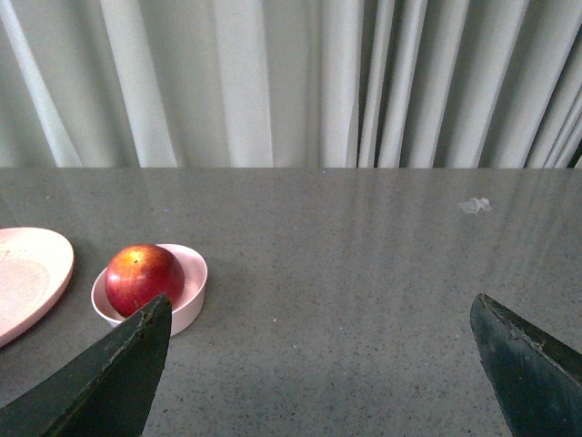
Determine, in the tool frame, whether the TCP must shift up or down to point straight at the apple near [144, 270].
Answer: In the end effector's frame, pointing straight at the apple near [144, 270] requires the gripper to move down.
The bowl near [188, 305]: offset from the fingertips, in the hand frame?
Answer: The fingertips need to go 113 mm left, 186 mm down and 199 mm forward.
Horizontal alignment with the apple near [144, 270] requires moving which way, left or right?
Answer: Should be left.
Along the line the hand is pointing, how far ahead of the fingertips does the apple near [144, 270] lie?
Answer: About 206 mm along the axis.
